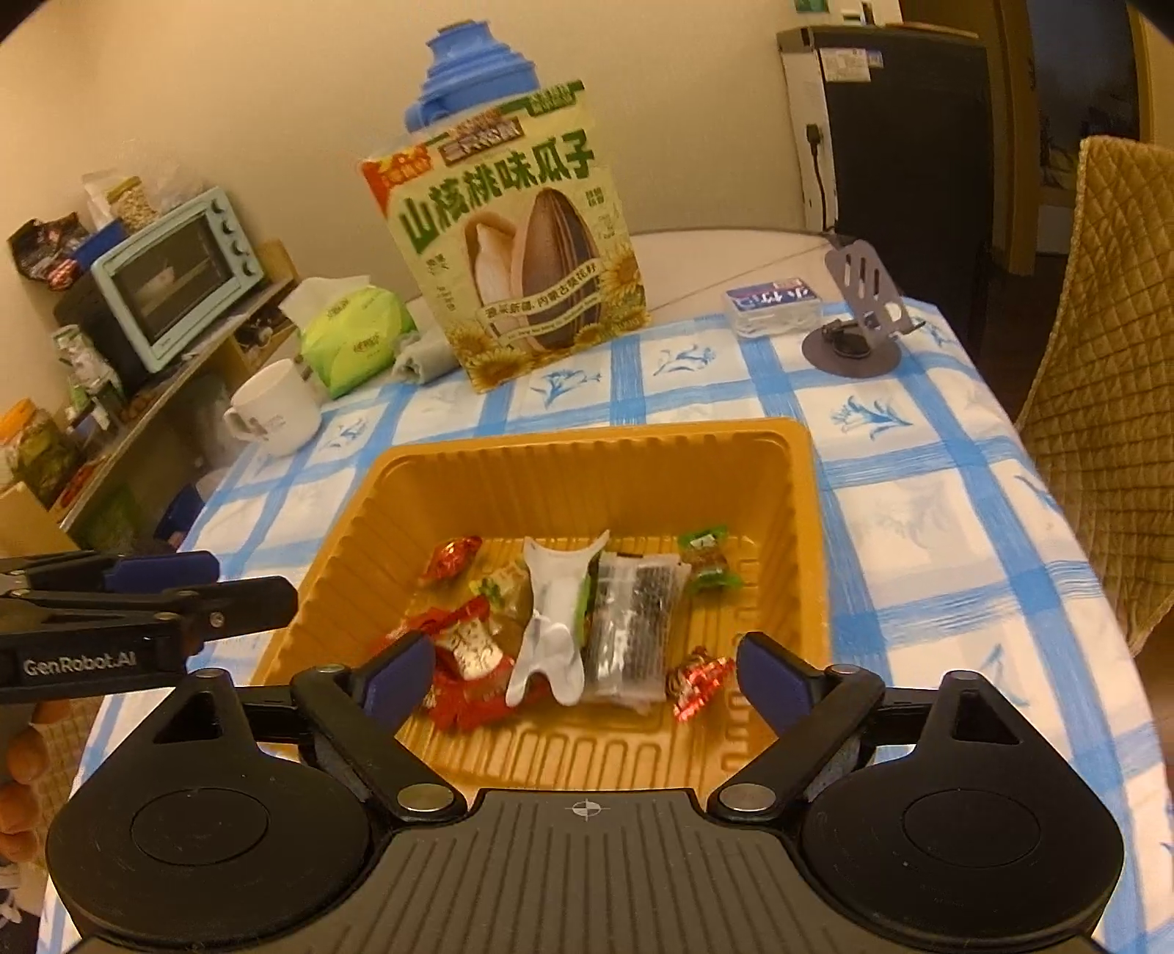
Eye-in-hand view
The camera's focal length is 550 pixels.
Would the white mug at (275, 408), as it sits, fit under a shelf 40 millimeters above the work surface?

no

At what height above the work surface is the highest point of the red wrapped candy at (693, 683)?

~34 millimeters

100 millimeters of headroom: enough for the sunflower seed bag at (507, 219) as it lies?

no

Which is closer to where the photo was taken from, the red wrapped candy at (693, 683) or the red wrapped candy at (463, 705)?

the red wrapped candy at (693, 683)

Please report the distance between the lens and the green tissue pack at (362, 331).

~585 millimeters

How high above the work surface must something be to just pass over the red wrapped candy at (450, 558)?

~17 millimeters

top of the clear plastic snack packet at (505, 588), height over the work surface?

~24 millimeters

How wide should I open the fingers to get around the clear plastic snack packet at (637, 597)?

~38 millimeters

